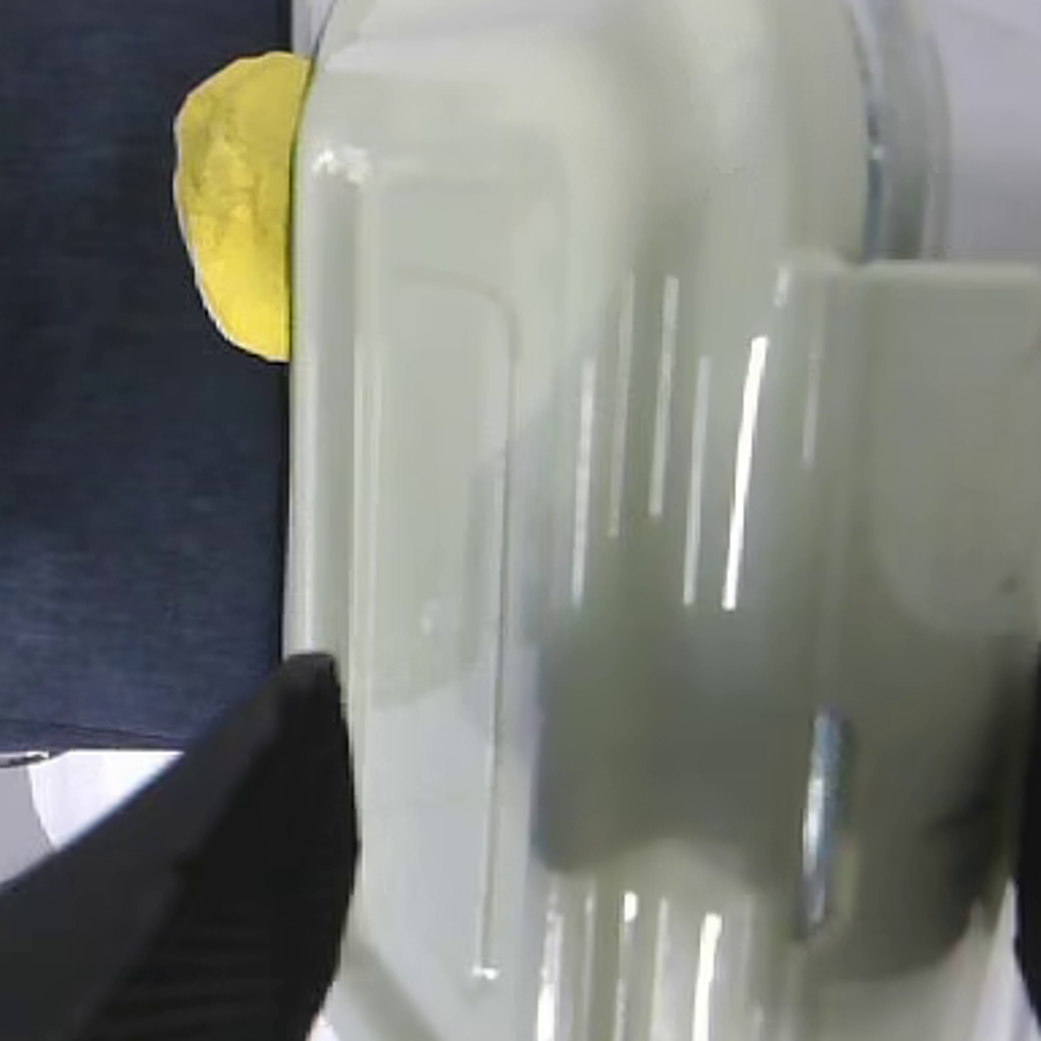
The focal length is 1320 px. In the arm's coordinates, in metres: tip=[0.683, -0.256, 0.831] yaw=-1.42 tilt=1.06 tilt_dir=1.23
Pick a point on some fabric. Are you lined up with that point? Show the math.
Fabric: at (50, 452)
Spot straight below the gripper: (671, 734)
Error right in the picture: about -0.234 m
Error up in the picture: about 0.026 m
Picture right, in the arm's axes = (cos(yaw), sin(yaw)) = (cos(-1.42), sin(-1.42)) = (0.150, -0.989)
Picture up, in the arm's axes = (-sin(yaw), cos(yaw)) = (0.989, 0.150)
Move = error right * picture right + error up * picture up = -0.234 * (0.150, -0.989) + 0.026 * (0.989, 0.150) = (-0.009, 0.235) m
Target = tip + move = (0.683, -0.256) + (-0.009, 0.235) = (0.674, -0.021) m
Length of the move = sqrt((-0.009)^2 + 0.235^2) = 0.235 m
Lined up (within 0.02 m)? 0.235 >= 0.02, so no
